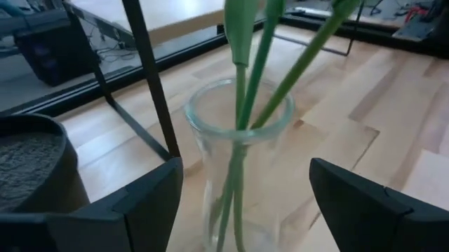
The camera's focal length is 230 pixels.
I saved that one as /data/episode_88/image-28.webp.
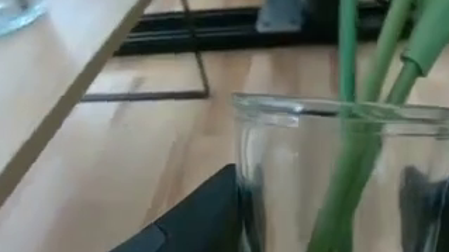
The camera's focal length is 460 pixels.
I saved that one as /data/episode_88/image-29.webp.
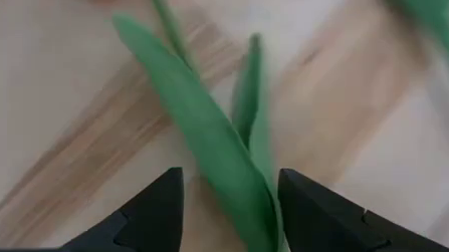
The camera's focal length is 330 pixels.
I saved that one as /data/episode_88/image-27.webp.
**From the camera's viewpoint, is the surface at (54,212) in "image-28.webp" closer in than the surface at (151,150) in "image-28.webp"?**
yes

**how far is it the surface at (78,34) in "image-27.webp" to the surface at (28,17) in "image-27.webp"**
The real-world distance between the surface at (78,34) in "image-27.webp" and the surface at (28,17) in "image-27.webp" is approximately 20 mm.

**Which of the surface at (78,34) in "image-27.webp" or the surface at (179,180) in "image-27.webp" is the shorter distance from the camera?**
Of the two, the surface at (78,34) in "image-27.webp" and the surface at (179,180) in "image-27.webp", the one nearest the camera is the surface at (179,180) in "image-27.webp".

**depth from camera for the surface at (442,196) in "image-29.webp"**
From where the picture was taken, the surface at (442,196) in "image-29.webp" is about 83 mm away.

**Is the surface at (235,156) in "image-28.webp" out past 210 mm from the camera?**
no

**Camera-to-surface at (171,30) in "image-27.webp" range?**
Along the camera's viewing axis, the surface at (171,30) in "image-27.webp" is 134 mm out.

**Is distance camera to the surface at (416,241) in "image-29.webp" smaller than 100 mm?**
yes

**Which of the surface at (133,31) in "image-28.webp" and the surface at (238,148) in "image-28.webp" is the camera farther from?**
Given the surface at (133,31) in "image-28.webp" and the surface at (238,148) in "image-28.webp", the farther one from the lens is the surface at (133,31) in "image-28.webp".

